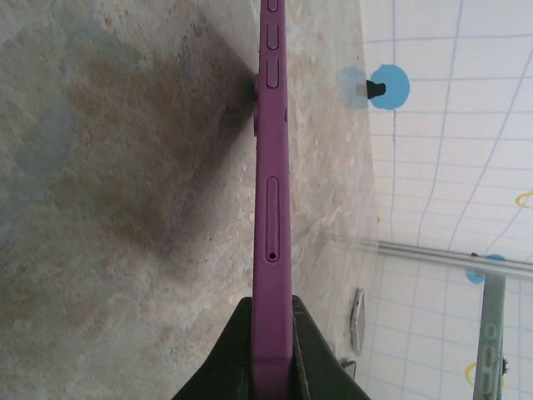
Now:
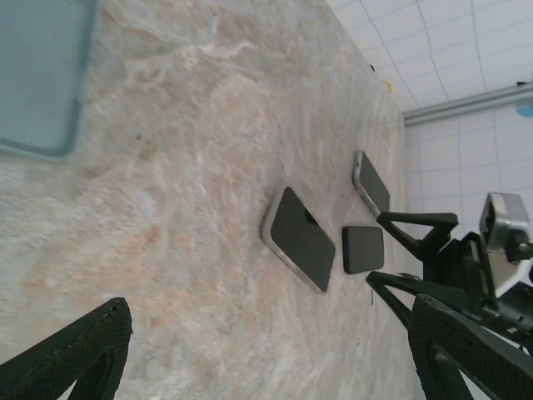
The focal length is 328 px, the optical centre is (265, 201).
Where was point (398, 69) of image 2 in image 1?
[393, 213]
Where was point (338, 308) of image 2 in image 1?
out of view
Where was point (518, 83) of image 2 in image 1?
[472, 254]
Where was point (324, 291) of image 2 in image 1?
out of view
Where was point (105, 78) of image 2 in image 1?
hidden
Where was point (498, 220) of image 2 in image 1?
out of view
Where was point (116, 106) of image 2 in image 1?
hidden
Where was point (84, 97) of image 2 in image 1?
hidden
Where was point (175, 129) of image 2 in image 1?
hidden
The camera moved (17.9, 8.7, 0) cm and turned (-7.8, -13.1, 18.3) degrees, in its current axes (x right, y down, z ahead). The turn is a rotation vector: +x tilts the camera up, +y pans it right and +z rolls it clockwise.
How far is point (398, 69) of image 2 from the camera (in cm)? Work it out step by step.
In image 1: (393, 213)
Lens distortion: small
Corrected for the turn = (393, 213) rotated by (7.8, 13.1, -18.3) degrees = (480, 108)
Parallax in x = 480 - 398 = 82 px
Pixels from centre = 480 - 265 = 215 px
Depth = (focal length * move right - pixels from centre * move ahead) / parallax = (328 * 17.9 - 215 * 0) / 82 = (5871.2 - 0) / 82 = 5871.2 / 82 = 71.6 cm
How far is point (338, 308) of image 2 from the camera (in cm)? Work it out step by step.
In image 1: out of view, so can't triangulate
Estimated depth: about 46.3 cm
